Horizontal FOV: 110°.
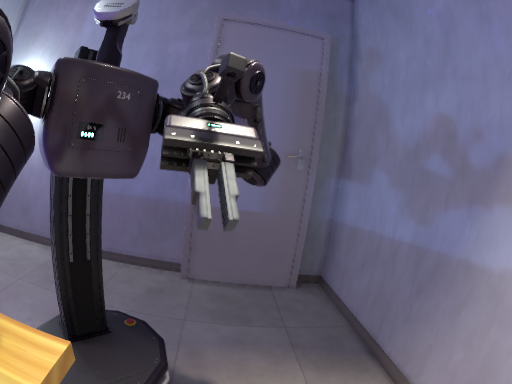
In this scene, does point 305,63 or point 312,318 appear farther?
point 305,63

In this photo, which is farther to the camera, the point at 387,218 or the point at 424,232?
the point at 387,218

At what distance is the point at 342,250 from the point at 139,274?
1529 millimetres

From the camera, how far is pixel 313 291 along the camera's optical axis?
6.546 ft

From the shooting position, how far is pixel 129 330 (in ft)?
2.73

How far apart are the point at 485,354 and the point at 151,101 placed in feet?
4.33

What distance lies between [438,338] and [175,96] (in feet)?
7.09

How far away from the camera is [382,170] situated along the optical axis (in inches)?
57.51

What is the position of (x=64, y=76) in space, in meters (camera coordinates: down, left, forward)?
(-0.250, 0.415, 0.433)

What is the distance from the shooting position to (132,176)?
2.028ft

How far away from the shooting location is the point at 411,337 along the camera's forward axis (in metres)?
0.95

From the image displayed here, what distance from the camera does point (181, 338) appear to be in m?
1.20

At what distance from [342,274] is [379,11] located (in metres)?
1.95

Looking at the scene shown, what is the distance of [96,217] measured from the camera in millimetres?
727

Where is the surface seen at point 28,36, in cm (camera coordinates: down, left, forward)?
(-149.6, 218.9, 157.1)

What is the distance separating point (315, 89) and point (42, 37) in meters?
2.53

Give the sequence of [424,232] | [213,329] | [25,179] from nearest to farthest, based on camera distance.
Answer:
[424,232] → [213,329] → [25,179]

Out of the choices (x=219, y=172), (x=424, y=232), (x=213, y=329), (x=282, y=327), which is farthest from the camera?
(x=282, y=327)

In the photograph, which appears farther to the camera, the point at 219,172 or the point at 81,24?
the point at 81,24

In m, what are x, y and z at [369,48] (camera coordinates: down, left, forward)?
(-1.072, -0.848, 1.664)

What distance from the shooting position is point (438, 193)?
0.98 m

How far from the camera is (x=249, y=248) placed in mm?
1942

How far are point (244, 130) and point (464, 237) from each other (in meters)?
0.98
